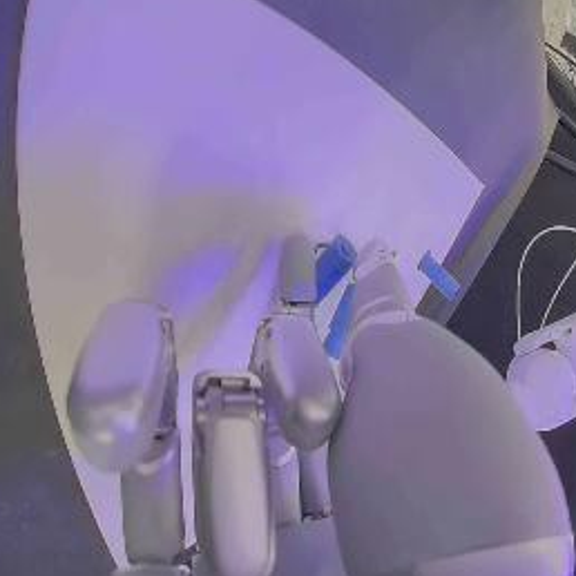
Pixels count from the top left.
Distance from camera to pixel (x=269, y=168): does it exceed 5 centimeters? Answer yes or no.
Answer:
Yes
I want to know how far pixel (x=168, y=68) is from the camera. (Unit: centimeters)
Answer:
About 7.6 centimeters.
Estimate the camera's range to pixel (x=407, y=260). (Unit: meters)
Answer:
It's roughly 0.263 meters from the lens.
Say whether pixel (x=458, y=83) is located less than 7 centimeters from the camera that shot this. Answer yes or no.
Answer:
No
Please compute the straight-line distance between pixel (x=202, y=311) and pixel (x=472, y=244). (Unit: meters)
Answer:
0.444 meters or so.
